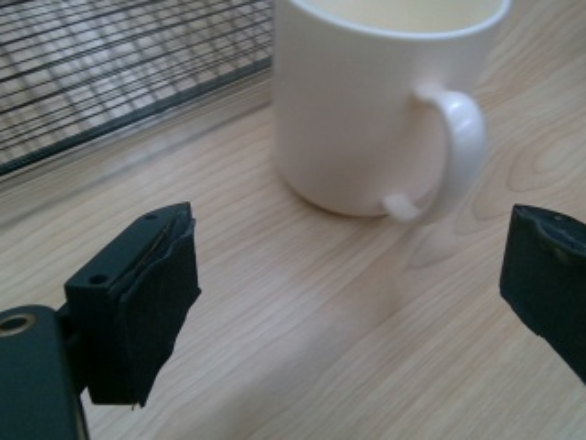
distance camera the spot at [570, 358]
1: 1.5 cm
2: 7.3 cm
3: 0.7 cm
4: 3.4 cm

2: 7.3 cm

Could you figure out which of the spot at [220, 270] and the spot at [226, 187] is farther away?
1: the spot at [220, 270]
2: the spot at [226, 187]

2: the spot at [226, 187]

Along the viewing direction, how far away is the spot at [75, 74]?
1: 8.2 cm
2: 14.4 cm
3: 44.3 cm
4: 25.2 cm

4: 25.2 cm

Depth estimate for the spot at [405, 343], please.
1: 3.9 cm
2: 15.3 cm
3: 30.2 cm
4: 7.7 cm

2: 15.3 cm

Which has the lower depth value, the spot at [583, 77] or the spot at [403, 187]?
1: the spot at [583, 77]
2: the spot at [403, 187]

2: the spot at [403, 187]

